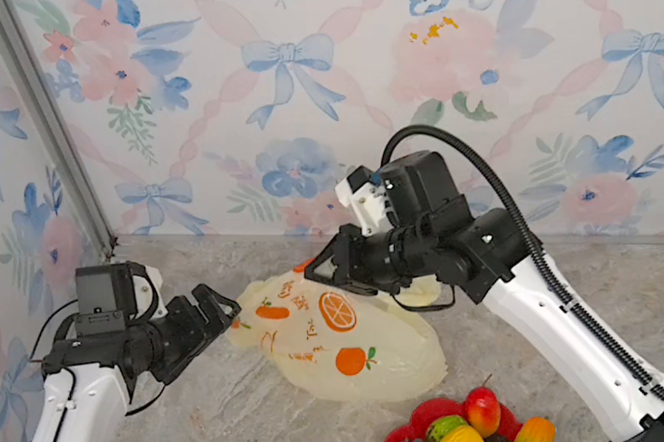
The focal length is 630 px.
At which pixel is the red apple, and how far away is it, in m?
(484, 407), 0.923 m
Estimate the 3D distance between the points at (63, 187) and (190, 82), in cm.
31.8
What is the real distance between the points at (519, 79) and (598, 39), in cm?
13.0
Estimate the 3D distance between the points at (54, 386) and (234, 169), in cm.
68.1
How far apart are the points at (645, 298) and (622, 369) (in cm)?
68.8
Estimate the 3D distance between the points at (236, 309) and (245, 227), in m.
0.460
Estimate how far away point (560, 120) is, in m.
1.085
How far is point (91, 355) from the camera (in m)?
0.595
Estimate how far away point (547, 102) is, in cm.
106.9
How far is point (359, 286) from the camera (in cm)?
71.0
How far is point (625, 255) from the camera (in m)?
1.233
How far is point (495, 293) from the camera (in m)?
0.585
